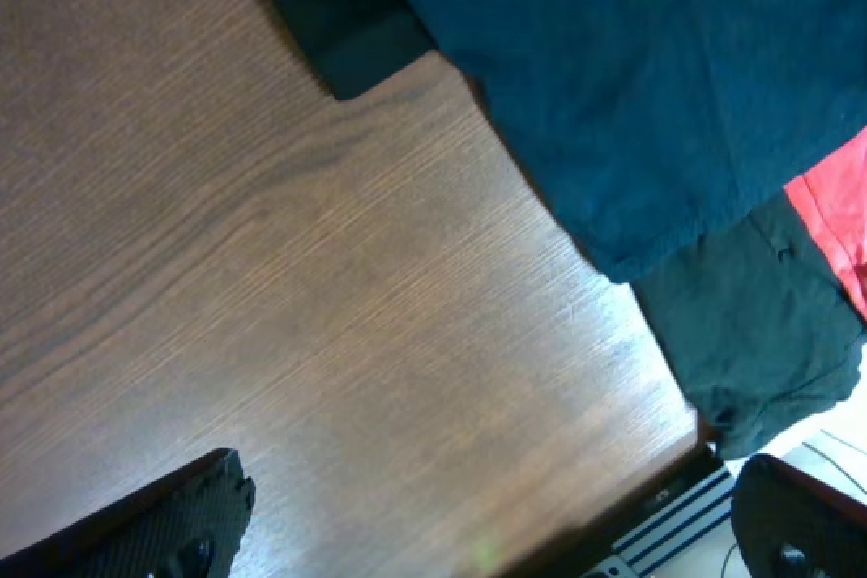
Prompt: From this photo, how wide is the dark green garment located at x=772, y=335 (inches)? A rough figure will do. Just the number.
Response: 5

Prompt: how far between the navy garment located at x=673, y=109 and the dark green garment located at x=772, y=335
Give it in inches. A rough figure will do. Just the number.
Response: 7

Prompt: Depth of the dark green garment located at x=772, y=335 from the viewer (inches)? A rough figure will do. Just the number.
Response: 13

